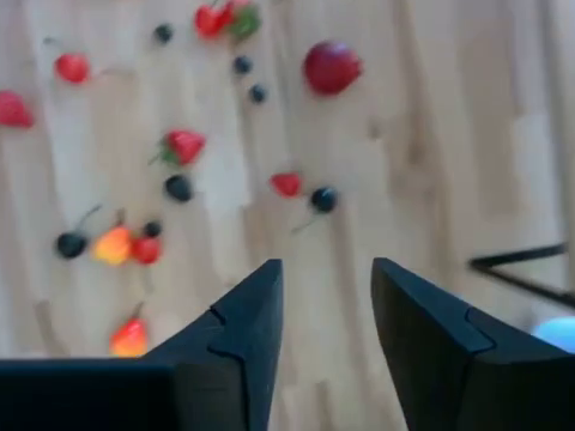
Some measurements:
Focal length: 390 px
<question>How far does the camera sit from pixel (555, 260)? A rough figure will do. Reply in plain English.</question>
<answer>The range from the camera to pixel (555, 260) is 15 inches.</answer>
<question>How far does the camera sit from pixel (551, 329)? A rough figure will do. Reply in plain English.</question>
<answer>The range from the camera to pixel (551, 329) is 15 inches.</answer>
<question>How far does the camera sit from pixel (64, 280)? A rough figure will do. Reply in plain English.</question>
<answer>The range from the camera to pixel (64, 280) is 15 inches.</answer>
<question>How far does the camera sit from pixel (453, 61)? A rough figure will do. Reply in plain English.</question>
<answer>The range from the camera to pixel (453, 61) is 15 inches.</answer>
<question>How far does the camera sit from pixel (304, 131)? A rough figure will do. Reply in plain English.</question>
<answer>The range from the camera to pixel (304, 131) is 15 inches.</answer>
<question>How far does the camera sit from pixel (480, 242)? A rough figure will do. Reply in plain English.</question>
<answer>The range from the camera to pixel (480, 242) is 15 inches.</answer>
